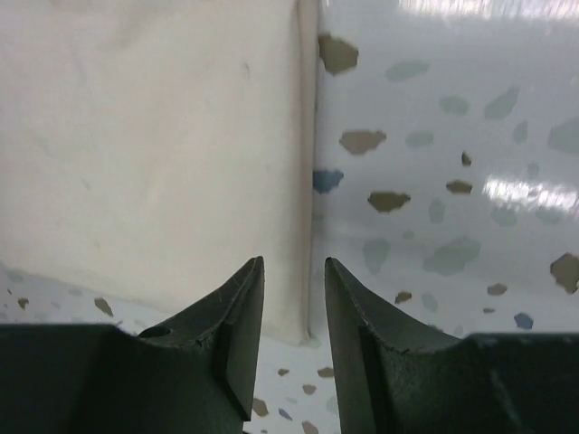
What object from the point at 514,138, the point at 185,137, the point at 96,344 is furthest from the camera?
the point at 185,137

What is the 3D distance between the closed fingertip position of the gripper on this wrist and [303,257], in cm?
3.6

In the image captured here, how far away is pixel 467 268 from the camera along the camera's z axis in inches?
6.62

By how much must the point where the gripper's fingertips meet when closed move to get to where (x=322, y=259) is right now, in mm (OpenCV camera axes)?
(15, 2, 45)

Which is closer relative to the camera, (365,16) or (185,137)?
(365,16)

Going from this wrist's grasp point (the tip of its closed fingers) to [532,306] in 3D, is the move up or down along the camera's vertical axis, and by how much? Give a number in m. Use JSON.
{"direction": "down", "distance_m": 0.021}

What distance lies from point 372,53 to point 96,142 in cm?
15.9

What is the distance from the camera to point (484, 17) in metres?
0.129

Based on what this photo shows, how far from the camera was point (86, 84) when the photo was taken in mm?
191

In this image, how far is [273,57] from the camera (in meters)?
0.161

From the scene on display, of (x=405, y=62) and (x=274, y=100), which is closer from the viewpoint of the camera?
(x=405, y=62)

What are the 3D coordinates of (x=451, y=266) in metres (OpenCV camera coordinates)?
(0.075, 0.021, 0.170)

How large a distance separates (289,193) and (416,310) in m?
0.091

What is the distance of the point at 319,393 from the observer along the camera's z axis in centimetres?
23.7

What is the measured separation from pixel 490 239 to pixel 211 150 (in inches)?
5.51

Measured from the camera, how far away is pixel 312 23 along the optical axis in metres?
0.149

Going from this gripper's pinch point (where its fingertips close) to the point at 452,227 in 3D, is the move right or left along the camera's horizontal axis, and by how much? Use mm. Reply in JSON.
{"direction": "right", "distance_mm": 73}

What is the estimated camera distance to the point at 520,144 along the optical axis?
0.140 meters

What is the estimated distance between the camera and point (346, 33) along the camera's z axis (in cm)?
14.7

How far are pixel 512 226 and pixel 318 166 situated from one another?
9.0 centimetres

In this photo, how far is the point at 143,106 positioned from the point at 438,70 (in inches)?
5.64

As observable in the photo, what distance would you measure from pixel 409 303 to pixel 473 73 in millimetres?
112

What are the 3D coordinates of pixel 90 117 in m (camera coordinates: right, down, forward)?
(-0.116, -0.059, 0.198)

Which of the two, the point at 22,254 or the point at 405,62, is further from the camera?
the point at 22,254

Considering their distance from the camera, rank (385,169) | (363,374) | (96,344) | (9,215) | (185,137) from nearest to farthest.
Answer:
(96,344) < (363,374) < (385,169) < (185,137) < (9,215)

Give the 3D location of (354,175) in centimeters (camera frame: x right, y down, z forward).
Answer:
(2.7, -2.2, 17.0)

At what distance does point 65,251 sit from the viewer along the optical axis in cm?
25.4
